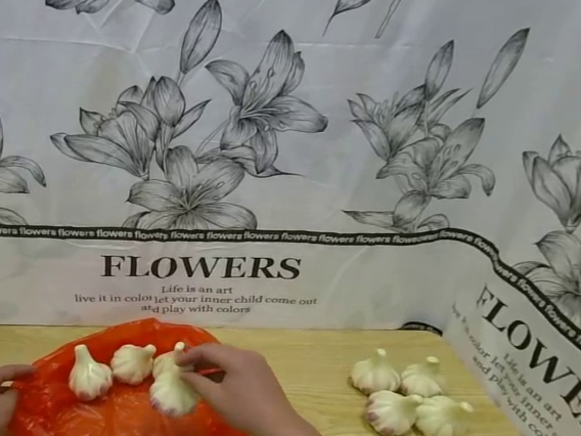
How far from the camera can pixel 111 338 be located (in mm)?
629

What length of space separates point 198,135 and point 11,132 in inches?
9.17

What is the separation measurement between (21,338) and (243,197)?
0.411 meters

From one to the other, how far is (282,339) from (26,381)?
42.0 centimetres

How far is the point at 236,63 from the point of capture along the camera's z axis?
61.1 centimetres

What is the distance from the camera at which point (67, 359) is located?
0.578m

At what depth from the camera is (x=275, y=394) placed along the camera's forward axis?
463mm

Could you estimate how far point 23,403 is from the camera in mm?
507

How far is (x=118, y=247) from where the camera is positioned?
674 mm

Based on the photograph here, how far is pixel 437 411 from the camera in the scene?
65.9 cm

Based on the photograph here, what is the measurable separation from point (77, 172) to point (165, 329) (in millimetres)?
268

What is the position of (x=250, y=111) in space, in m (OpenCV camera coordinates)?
(-0.052, -0.146, 0.643)

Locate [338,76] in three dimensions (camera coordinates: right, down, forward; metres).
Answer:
(0.050, -0.182, 0.646)

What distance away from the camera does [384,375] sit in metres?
0.708

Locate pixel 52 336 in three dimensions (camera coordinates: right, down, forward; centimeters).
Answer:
(-35.7, 19.9, 68.4)

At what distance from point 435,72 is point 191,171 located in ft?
1.018

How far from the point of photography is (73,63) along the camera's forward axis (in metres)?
0.546

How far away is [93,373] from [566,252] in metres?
0.592
